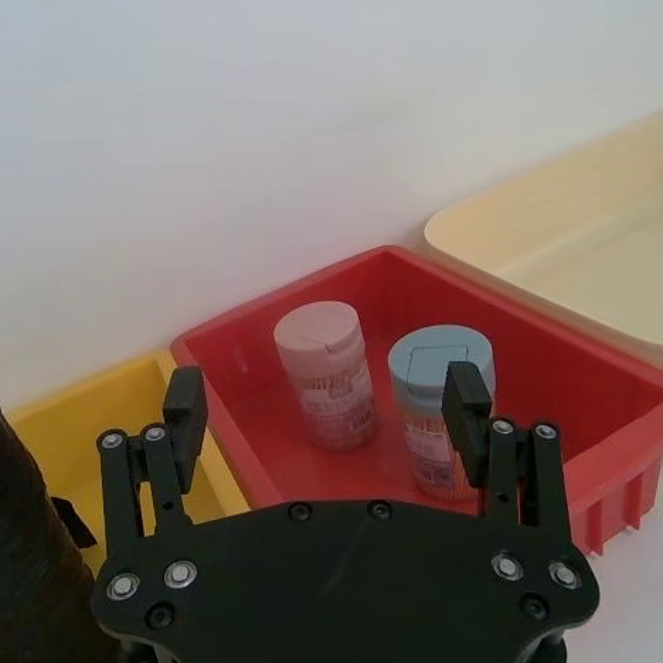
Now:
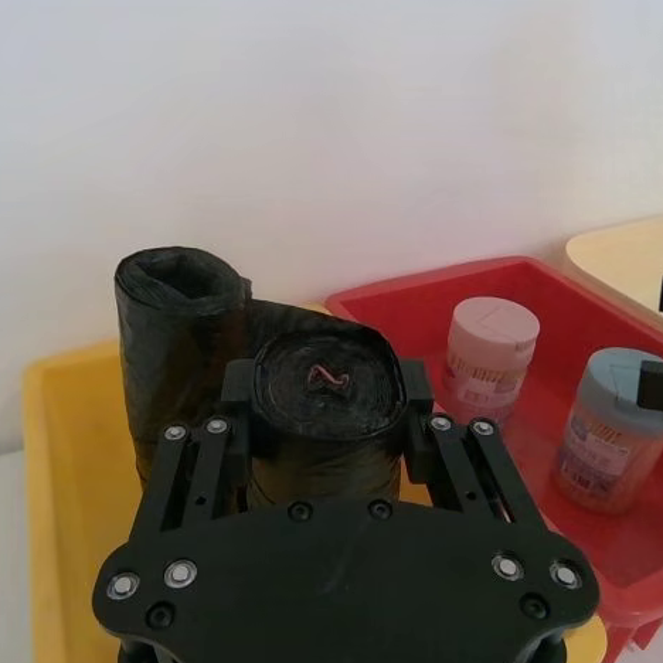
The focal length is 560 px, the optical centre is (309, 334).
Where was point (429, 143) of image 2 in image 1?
[222, 168]
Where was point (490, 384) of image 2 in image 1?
[323, 391]
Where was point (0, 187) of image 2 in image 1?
out of view
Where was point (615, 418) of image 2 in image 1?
[416, 405]
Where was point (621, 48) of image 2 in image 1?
[409, 19]
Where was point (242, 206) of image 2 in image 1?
[36, 279]
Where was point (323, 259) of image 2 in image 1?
[149, 306]
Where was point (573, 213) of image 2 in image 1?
[428, 190]
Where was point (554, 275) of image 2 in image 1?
[409, 259]
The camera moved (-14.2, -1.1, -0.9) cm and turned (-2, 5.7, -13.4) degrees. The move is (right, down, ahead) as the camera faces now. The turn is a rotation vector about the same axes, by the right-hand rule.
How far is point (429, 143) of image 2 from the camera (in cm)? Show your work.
Match in image 1: (222, 168)
Lens distortion: small
Without the rotation = (222, 168) rotated by (2, -5.7, 13.4) degrees = (208, 121)
Disparity in x = 208 − 429 = -221 px
Pixels from centre = 208 − 309 = -101 px
Depth = (focal length × move right − pixels from centre × move ahead) ÷ disparity = (560 × (-14.2) − (-101) × (-0.9)) ÷ (-221) = (-7952 − 90.9) ÷ (-221) = -8042.9 ÷ (-221) = 36.4 cm
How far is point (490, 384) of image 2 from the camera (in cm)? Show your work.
Match in image 1: (323, 391)
Lens distortion: small
Without the rotation = (323, 391) rotated by (2, -5.7, 13.4) degrees = (256, 367)
Disparity in x = 256 − 490 = -234 px
Pixels from centre = 256 − 309 = -53 px
Depth = (focal length × move right − pixels from centre × move ahead) ÷ disparity = (560 × (-14.2) − (-53) × (-0.9)) ÷ (-234) = (-7952 − 47.7) ÷ (-234) = -7999.7 ÷ (-234) = 34.2 cm
